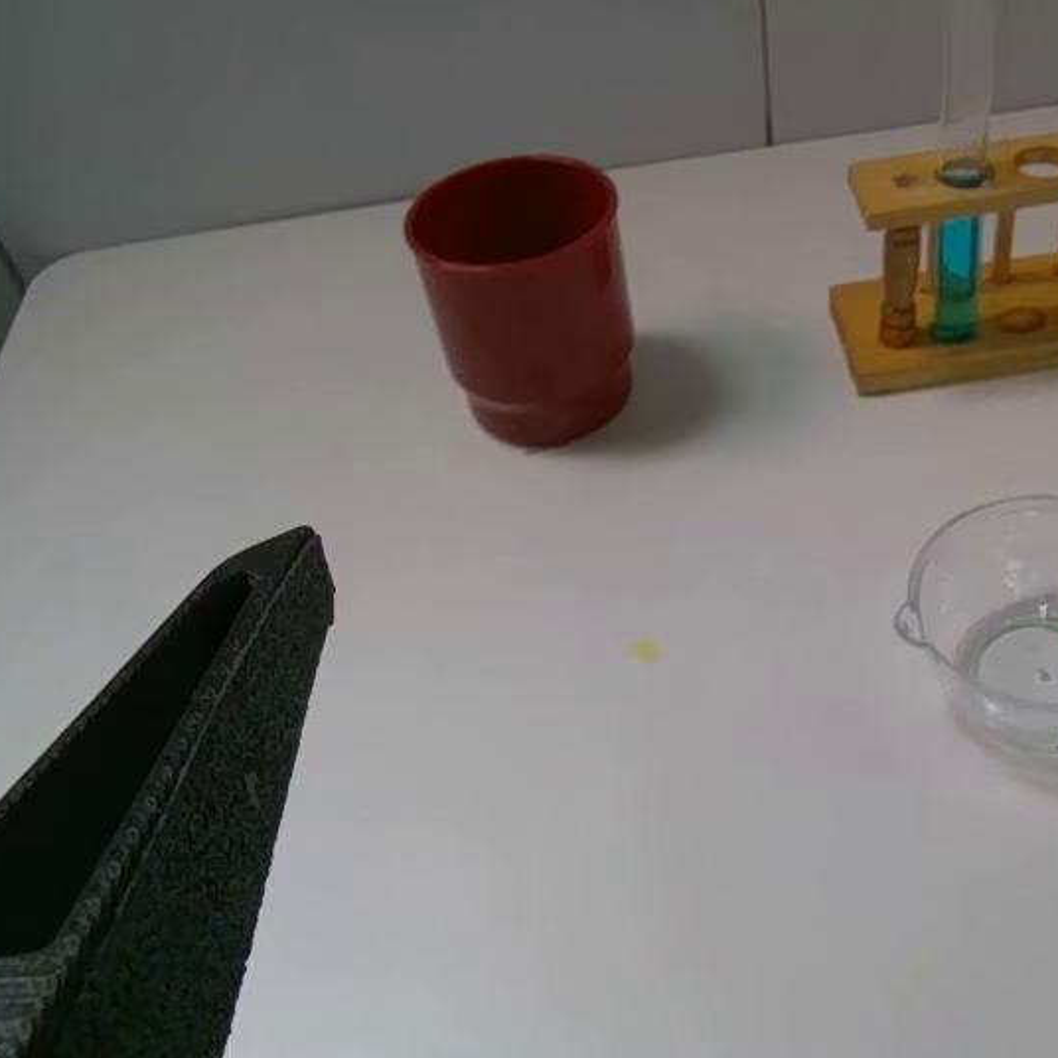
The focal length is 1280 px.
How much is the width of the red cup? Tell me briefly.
Around 7.2cm across.

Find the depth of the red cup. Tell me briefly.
I'd estimate 51.9cm.

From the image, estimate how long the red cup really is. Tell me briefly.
My estimate is 11.5cm.

